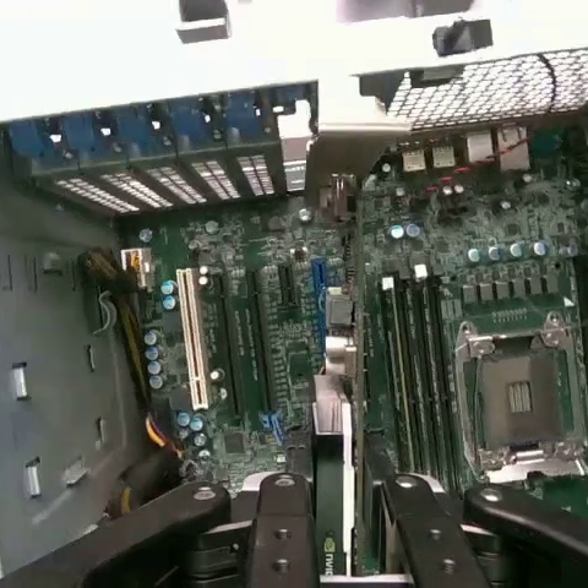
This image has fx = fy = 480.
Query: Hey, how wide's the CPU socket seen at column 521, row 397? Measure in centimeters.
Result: 7.7 centimeters
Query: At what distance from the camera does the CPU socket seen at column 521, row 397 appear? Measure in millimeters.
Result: 302 millimeters
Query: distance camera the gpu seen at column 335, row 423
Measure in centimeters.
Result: 14.2 centimeters
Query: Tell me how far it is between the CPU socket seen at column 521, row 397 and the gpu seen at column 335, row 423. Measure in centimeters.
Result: 20.5 centimeters
